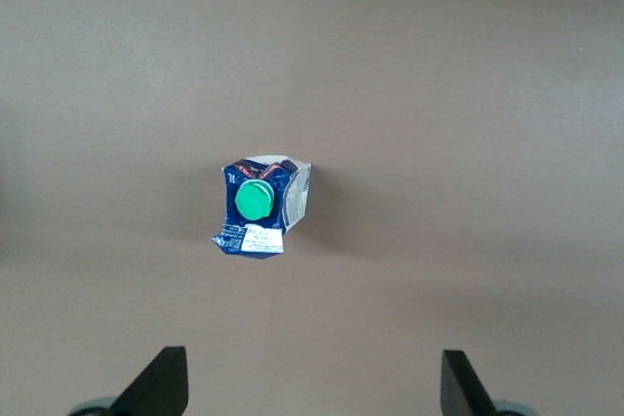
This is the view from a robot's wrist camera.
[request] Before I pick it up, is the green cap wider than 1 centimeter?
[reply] yes
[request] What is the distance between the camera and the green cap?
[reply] 35.8 centimeters
